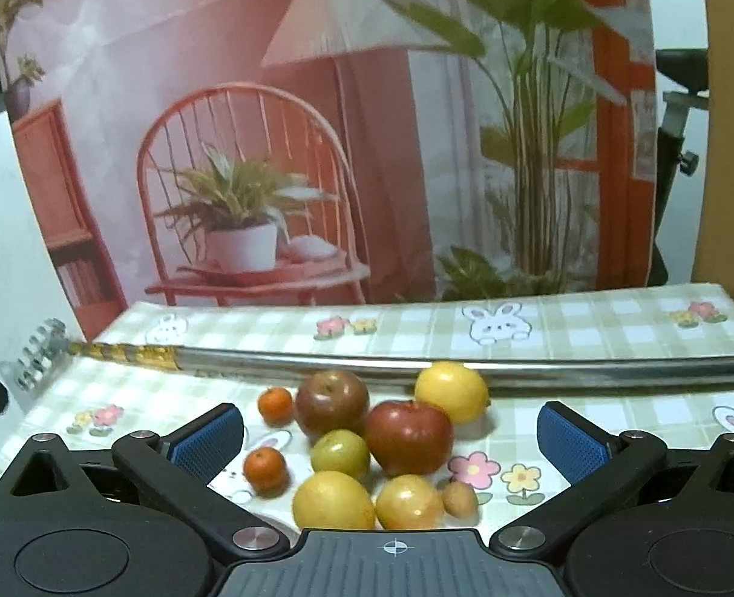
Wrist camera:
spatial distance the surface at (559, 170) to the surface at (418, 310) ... 13 inches.
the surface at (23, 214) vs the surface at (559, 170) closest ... The surface at (559, 170).
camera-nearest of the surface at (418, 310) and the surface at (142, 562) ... The surface at (142, 562).
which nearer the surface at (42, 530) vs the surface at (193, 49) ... The surface at (42, 530).
